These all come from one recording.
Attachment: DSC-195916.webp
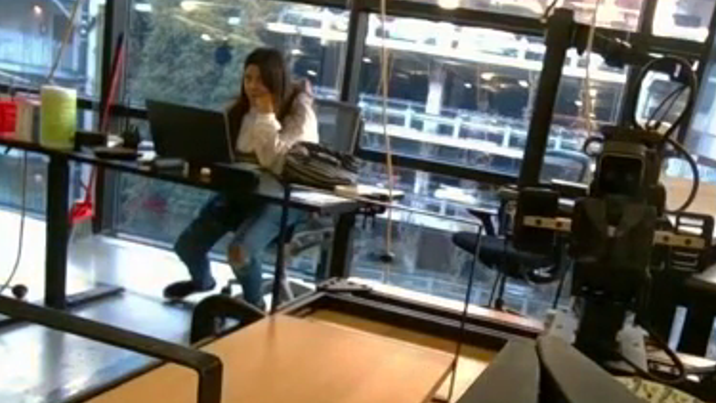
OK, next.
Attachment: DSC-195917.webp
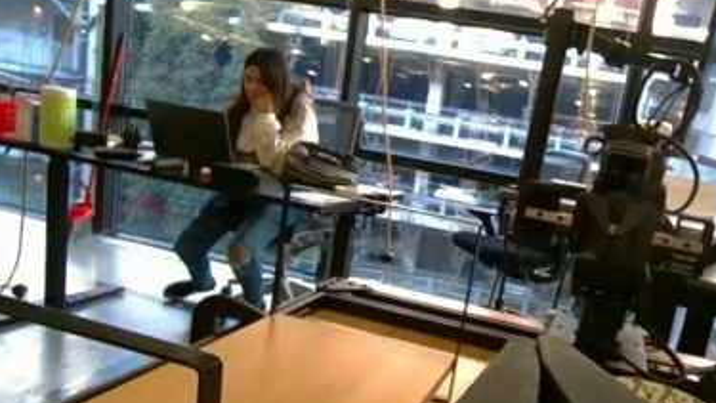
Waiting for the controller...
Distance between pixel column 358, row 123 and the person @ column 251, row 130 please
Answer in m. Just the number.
0.76
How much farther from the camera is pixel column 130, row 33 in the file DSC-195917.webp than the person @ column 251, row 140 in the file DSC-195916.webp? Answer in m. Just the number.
1.20
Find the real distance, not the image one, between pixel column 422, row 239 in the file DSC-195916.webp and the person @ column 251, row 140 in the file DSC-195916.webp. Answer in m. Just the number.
1.19
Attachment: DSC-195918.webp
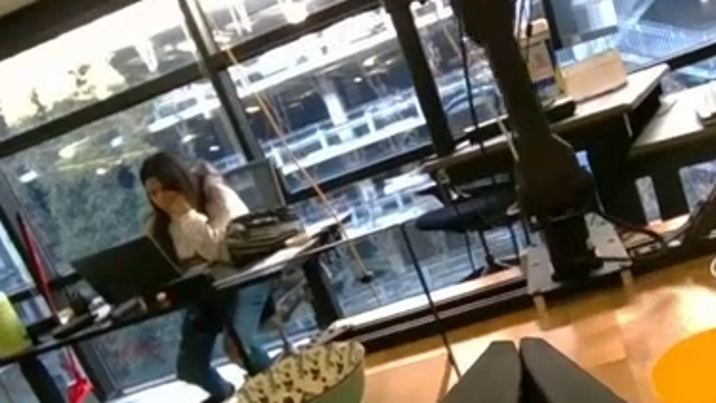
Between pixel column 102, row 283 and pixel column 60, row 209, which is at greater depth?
pixel column 60, row 209
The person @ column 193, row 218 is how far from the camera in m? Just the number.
2.50
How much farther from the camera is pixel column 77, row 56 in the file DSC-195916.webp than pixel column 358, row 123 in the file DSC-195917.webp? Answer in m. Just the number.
0.62
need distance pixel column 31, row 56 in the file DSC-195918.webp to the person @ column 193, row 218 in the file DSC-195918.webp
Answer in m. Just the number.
1.59
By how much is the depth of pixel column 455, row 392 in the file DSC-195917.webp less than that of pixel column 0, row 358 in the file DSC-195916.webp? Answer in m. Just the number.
1.95
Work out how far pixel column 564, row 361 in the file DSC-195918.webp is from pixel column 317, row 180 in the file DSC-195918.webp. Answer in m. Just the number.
3.30
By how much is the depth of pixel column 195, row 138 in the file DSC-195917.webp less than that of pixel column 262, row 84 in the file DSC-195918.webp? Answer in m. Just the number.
0.95
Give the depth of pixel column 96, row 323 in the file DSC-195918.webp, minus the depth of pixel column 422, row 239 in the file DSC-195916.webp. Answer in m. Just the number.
-1.08
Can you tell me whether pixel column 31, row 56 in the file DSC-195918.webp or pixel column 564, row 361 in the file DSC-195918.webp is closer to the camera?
pixel column 564, row 361 in the file DSC-195918.webp
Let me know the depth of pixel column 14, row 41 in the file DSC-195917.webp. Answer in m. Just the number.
3.89
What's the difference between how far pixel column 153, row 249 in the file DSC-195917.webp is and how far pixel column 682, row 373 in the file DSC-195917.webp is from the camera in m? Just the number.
3.08
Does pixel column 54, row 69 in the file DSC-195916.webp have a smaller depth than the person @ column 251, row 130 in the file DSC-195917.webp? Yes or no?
no
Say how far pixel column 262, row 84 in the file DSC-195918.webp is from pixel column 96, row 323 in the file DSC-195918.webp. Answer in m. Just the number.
1.54
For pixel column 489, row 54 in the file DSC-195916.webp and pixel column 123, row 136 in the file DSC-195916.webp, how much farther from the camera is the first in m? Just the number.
0.51
